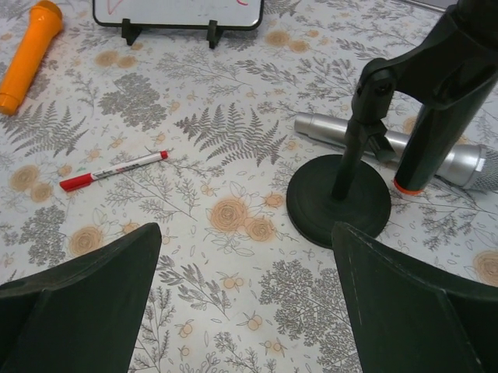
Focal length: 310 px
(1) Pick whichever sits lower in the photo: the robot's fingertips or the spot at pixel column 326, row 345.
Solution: The spot at pixel column 326, row 345
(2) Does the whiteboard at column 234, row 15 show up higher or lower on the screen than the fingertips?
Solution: Higher
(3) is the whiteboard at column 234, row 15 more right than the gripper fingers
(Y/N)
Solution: N
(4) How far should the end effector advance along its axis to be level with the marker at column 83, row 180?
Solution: 17.8 cm
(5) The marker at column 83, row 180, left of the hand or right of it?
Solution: Left
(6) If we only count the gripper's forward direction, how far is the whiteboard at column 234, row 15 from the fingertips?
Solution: 43.2 cm
